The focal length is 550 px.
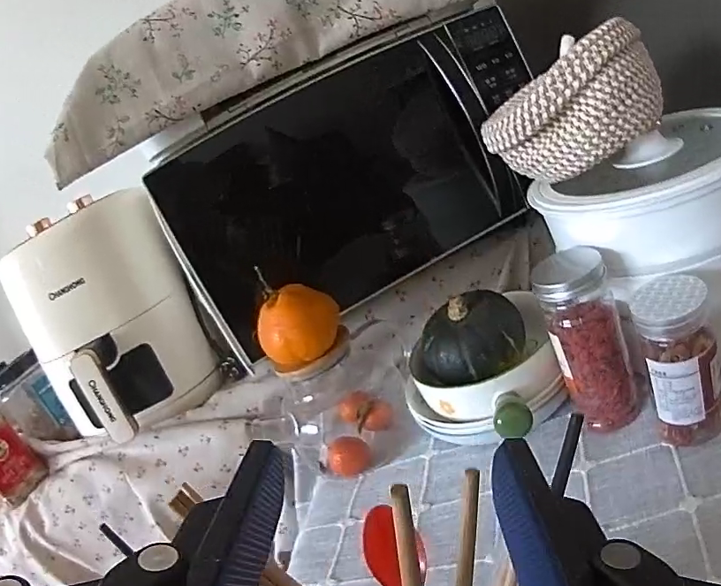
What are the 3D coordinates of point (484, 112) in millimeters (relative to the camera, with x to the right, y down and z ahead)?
(137, -203, 577)

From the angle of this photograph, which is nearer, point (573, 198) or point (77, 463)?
point (573, 198)

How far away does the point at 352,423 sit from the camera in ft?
1.877

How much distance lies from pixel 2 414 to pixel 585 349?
741 mm

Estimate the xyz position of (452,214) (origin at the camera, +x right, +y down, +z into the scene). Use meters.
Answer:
(0.105, -0.090, 0.615)

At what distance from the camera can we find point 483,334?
1.522ft

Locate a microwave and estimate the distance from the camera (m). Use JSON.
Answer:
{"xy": [335, 197], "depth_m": 0.577}

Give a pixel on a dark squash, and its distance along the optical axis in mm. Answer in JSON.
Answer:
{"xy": [476, 352], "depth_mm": 460}

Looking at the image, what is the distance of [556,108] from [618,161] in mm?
86

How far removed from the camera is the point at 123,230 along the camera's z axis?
614 mm

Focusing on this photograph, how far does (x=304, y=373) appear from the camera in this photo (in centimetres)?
50.6

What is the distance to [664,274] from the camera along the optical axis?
358mm

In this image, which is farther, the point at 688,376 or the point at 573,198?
the point at 573,198

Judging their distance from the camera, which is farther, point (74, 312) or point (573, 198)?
point (74, 312)

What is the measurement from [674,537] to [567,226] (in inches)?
9.71

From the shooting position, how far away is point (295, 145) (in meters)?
0.551

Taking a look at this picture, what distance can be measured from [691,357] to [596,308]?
0.081 metres

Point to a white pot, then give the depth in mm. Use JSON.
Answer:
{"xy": [671, 241], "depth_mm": 345}

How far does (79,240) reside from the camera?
1.902 feet

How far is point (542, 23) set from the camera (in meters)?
0.759
